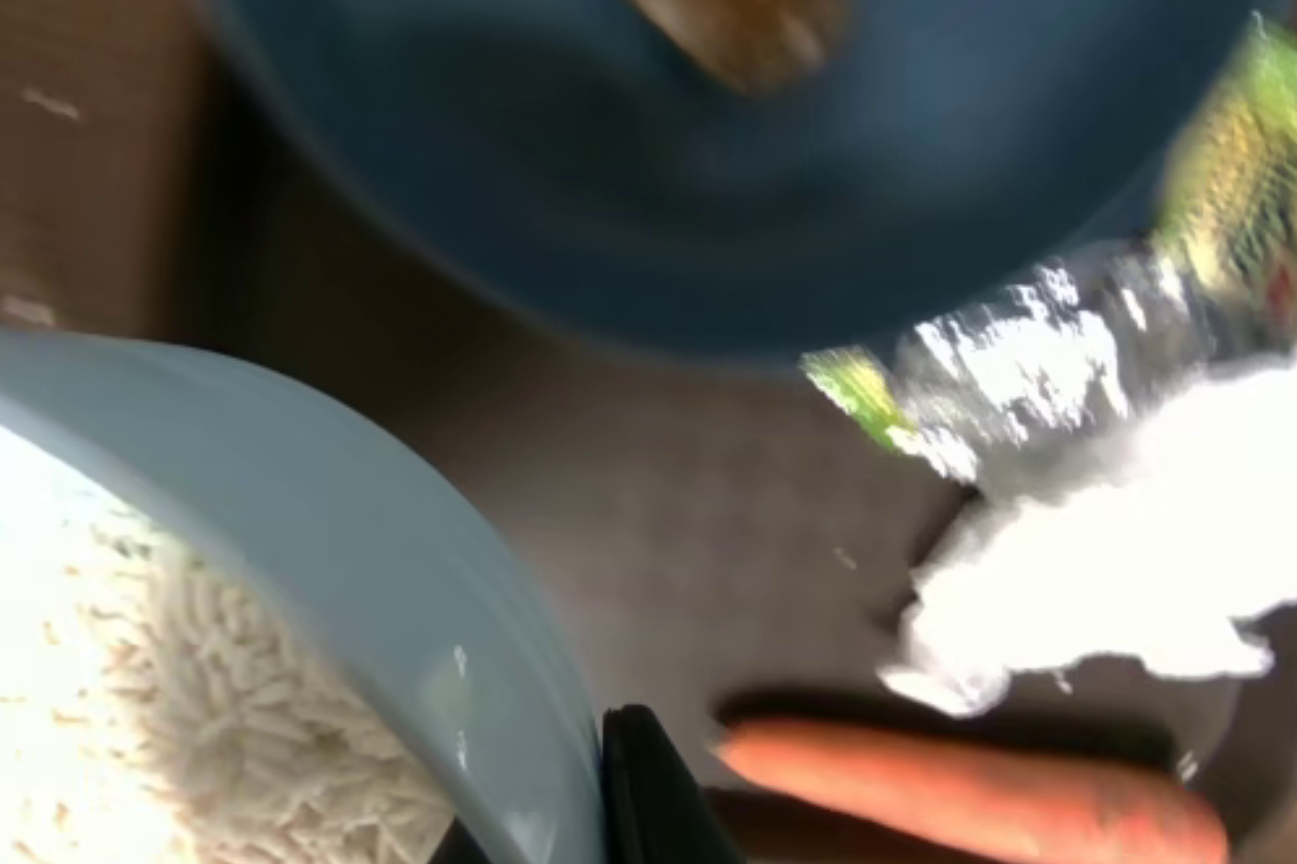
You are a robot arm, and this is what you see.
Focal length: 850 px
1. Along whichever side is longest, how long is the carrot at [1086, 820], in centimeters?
13.2 cm
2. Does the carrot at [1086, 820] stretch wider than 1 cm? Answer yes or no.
Yes
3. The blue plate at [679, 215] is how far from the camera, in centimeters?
18.6 cm
